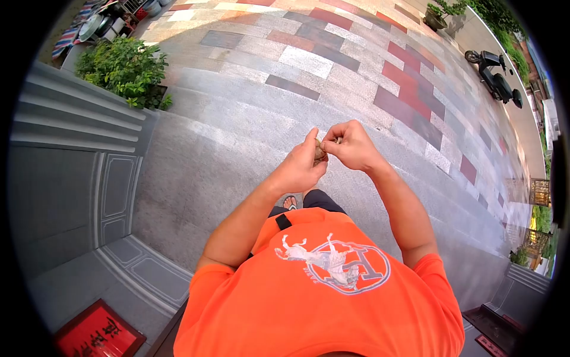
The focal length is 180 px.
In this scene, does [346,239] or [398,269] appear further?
[346,239]

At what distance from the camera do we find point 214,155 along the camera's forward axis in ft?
4.579

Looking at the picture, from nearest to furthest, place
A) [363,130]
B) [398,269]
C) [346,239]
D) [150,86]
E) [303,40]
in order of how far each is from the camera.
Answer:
[398,269]
[363,130]
[346,239]
[150,86]
[303,40]

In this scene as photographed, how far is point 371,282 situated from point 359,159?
206 mm

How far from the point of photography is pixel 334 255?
1.022 ft

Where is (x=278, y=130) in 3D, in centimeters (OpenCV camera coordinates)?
(-7.4, -43.2, 149.9)

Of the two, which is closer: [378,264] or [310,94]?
[378,264]

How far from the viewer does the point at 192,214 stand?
4.572 feet

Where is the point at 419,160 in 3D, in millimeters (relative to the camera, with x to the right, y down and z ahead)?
(1514, -242, 1683)

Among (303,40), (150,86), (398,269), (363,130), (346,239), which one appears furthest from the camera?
(303,40)

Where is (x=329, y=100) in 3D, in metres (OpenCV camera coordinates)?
(0.447, -0.851, 1.745)

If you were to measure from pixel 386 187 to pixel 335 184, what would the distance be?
3.627 feet

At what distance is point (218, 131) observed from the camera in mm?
1385

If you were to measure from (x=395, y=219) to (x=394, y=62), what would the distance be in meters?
2.493

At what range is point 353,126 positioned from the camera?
0.997ft

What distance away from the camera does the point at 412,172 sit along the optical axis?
1598 mm

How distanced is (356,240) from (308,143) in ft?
0.740

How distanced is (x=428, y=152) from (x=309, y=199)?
1959 mm

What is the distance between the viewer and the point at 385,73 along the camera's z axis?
1751 mm

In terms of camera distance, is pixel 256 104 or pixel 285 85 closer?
pixel 256 104

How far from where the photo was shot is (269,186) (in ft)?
1.057

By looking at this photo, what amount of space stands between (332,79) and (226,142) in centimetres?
134.7

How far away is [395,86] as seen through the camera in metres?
1.739
